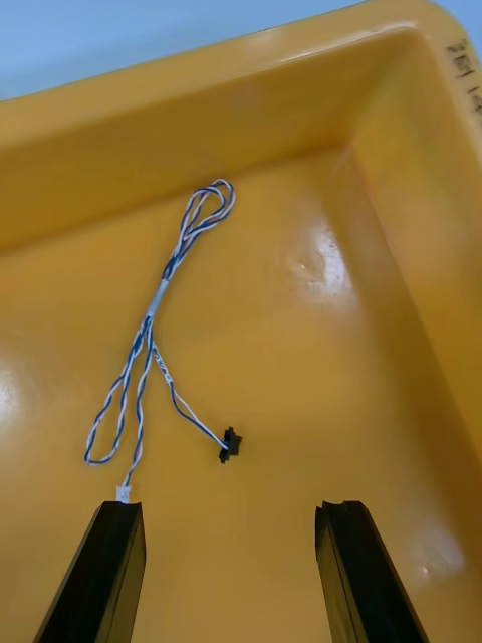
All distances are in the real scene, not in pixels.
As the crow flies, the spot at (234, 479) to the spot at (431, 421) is 10 cm.
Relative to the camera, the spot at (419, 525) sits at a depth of 19 cm.
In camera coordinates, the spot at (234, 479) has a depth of 18 cm.
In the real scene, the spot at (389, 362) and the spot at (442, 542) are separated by 9 cm, point to point.
